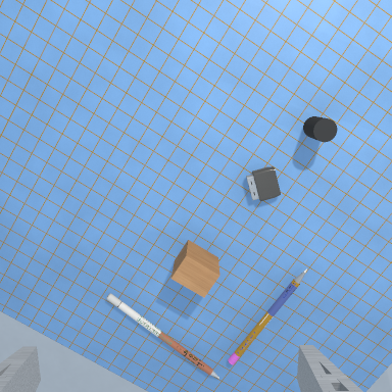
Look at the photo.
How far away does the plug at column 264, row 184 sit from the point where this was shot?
I'd say 351 millimetres.
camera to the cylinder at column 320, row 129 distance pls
Roughly 314 millimetres.
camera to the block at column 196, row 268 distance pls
Roughly 341 millimetres.
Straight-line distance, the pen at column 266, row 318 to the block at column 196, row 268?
About 102 millimetres, straight-line.
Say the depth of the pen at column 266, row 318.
About 388 millimetres.
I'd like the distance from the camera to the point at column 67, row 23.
Maybe 331 millimetres.
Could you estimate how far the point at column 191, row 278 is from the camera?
Close to 344 millimetres.
